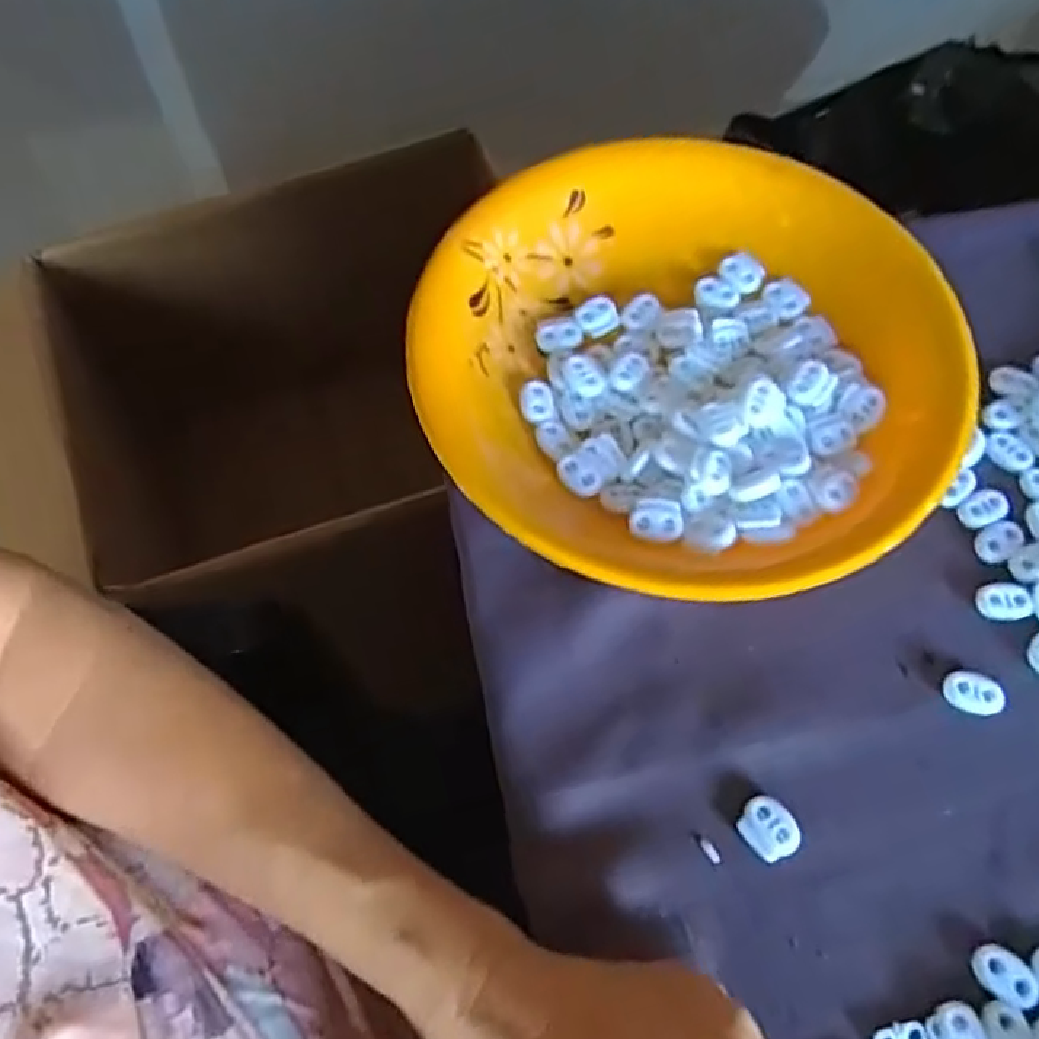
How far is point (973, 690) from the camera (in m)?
0.36
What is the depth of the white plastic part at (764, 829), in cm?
33.8
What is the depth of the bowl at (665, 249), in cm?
40.3
